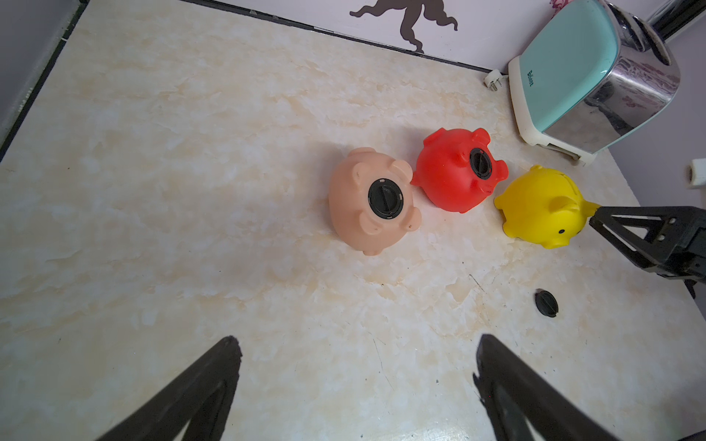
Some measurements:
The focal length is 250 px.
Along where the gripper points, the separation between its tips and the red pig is 0.25 m.
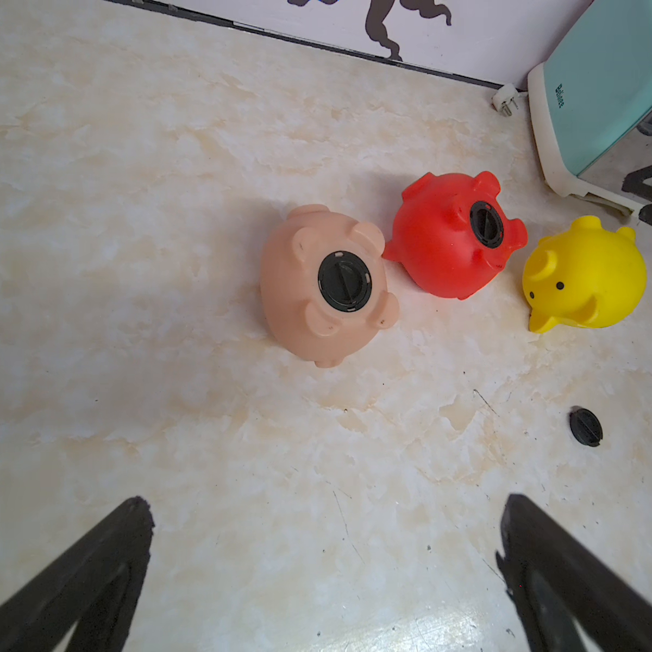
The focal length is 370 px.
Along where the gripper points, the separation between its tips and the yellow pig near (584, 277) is 0.27 m.
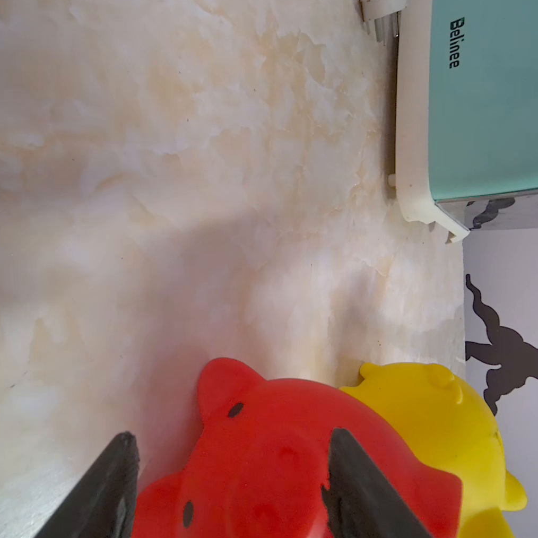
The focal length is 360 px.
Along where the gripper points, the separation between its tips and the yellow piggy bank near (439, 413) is 0.10 m.
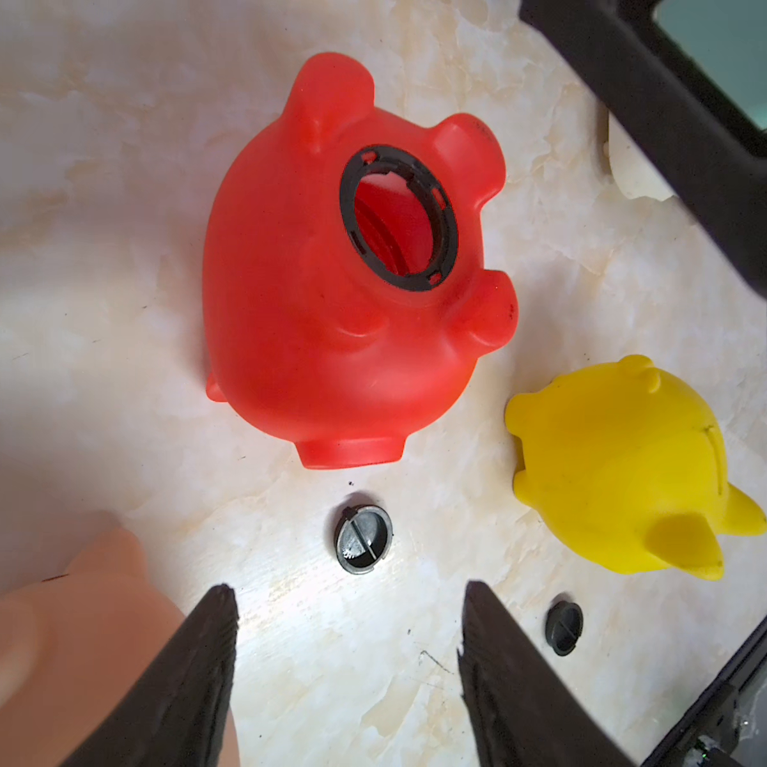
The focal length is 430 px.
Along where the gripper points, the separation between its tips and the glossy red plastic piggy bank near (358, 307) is 0.05 m.
